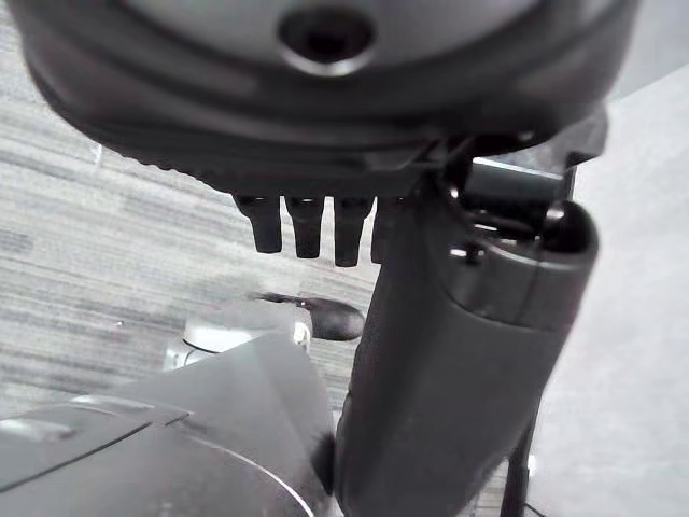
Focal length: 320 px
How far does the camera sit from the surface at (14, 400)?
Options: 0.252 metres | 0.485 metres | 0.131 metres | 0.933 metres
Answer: 0.485 metres
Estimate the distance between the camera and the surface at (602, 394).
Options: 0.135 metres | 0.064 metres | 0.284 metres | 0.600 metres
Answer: 0.600 metres
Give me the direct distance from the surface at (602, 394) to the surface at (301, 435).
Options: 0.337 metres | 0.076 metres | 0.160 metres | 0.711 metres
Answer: 0.711 metres
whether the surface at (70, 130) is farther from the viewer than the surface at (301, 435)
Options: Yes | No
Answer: Yes
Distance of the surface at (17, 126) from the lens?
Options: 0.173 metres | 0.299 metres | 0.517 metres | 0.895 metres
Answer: 0.517 metres
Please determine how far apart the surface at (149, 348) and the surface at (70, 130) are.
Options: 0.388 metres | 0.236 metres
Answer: 0.388 metres
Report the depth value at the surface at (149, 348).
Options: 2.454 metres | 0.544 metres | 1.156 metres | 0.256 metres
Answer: 0.544 metres
